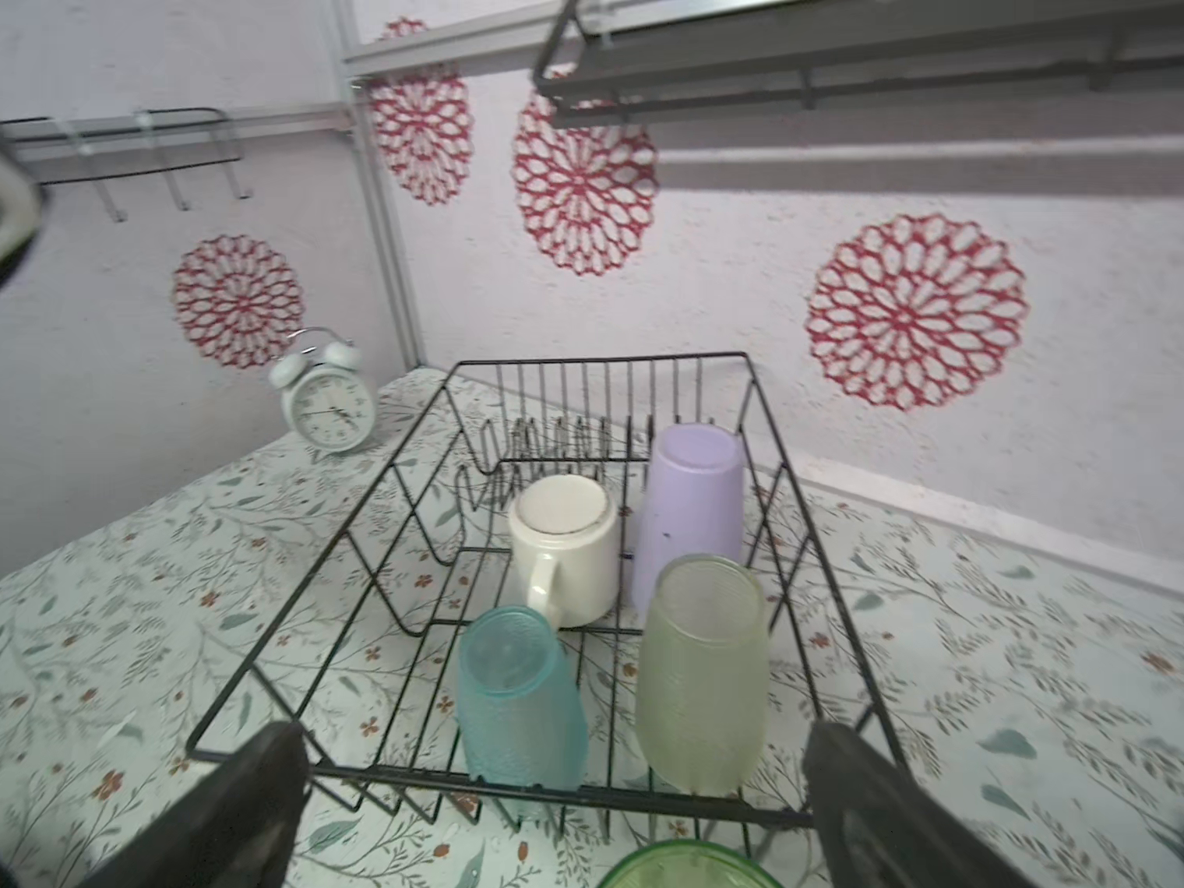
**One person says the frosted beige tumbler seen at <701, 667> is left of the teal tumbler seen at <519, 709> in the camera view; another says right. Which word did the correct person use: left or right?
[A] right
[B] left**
A

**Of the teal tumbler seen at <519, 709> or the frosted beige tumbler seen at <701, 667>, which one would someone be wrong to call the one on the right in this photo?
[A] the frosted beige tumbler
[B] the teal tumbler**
B

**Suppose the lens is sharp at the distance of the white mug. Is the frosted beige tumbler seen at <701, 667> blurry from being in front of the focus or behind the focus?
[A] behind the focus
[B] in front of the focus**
B

